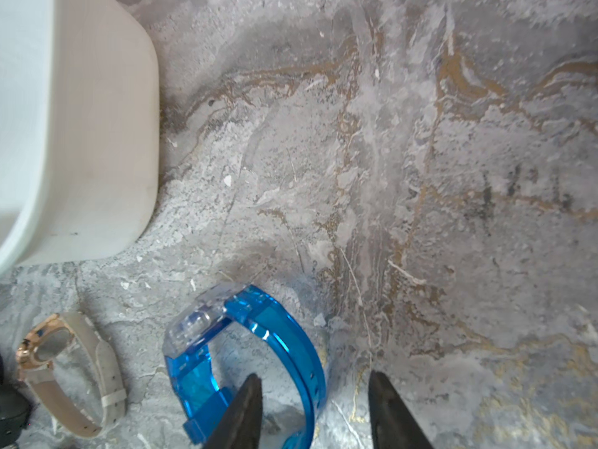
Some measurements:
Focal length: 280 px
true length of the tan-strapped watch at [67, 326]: 75 millimetres
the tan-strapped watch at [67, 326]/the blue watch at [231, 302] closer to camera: The blue watch
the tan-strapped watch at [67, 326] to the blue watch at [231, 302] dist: 142 millimetres
